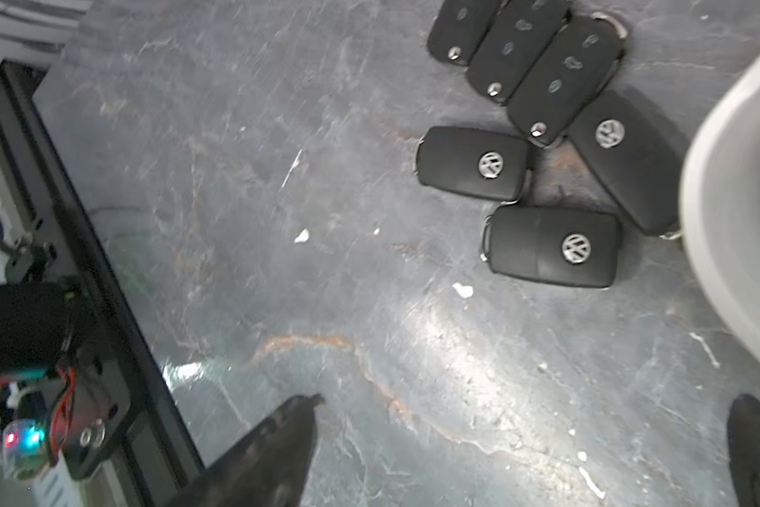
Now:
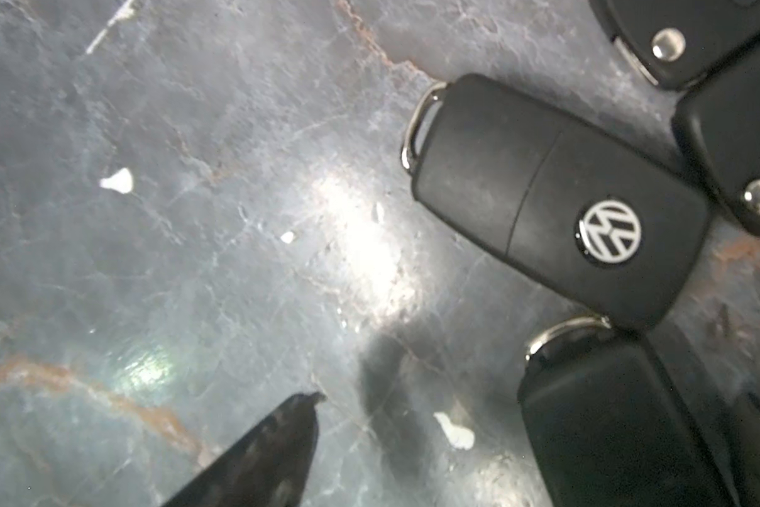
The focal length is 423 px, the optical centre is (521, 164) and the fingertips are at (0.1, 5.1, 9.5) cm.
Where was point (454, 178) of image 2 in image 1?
[431, 168]
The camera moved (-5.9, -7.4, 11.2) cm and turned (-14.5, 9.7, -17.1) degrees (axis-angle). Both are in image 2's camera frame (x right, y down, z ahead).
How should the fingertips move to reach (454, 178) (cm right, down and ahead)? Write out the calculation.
In image 1: (431, 168)
Lens distortion: small
Without the rotation = (431, 168) rotated by (14.5, -9.7, 17.1) degrees = (368, 16)
Disparity in y = 16 − 178 = -162 px
Pixels from centre = 16 − 164 = -148 px
Depth = (focal length × move down − pixels from centre × move ahead) / disparity = (423 × (-7.4) − (-148) × 11.2) / (-162) = (-3130.2 − (-1657.6)) / (-162) = -1472.6 / (-162) = 9.1 cm
Right of the camera = (x − centre x) × depth / focal length = (454 − 521) × 9.1 / 423 = -1.4 cm
Down from the camera = (y − centre y) × depth / focal length = (178 − 164) × 9.1 / 423 = 0.3 cm
From the fingertips = (right, down, depth) − fingertips = (-1.4, 0.3, 9.1) − (0.1, 5.1, 9.5) = (-1.5, -4.8, -0.4) cm
Would the fingertips close on that exact spot? no
